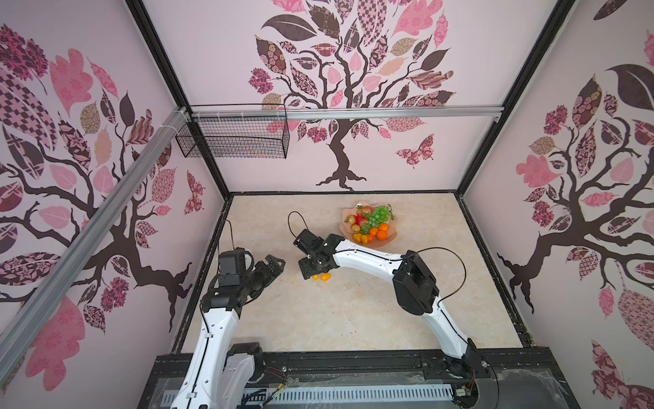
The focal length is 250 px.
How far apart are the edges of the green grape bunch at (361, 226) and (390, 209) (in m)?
0.145
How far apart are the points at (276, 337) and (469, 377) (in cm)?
60.7
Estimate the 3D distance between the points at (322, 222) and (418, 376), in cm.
66.3
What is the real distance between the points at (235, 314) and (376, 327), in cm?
50.0
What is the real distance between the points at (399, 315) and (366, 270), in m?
0.358
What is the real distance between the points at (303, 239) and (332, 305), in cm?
30.9
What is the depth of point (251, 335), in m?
0.825
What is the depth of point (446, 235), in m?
1.079
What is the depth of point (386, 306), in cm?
88.2
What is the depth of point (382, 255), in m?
0.594
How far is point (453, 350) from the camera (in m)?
0.635
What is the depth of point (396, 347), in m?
0.800
